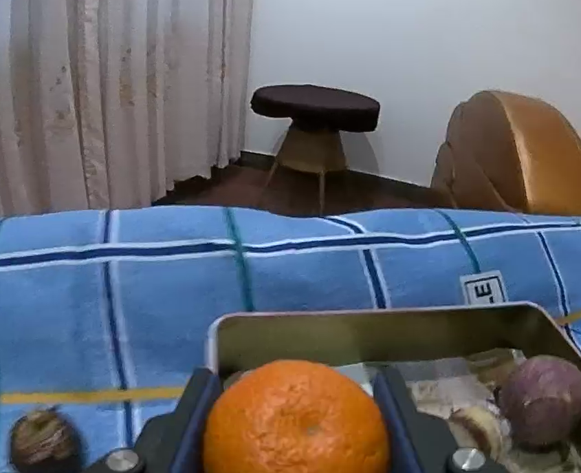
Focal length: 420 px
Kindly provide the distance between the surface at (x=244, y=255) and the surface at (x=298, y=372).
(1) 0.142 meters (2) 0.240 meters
(1) 0.142 meters
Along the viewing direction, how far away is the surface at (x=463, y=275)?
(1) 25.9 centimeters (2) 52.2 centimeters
(1) 25.9 centimeters
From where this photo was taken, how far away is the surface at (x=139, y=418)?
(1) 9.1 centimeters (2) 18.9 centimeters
(2) 18.9 centimeters
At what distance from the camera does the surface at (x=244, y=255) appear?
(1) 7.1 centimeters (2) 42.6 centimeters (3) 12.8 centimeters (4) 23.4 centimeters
(4) 23.4 centimeters
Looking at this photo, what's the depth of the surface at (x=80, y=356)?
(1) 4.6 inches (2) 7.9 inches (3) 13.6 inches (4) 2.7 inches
(2) 7.9 inches
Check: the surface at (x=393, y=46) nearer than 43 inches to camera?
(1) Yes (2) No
(2) No
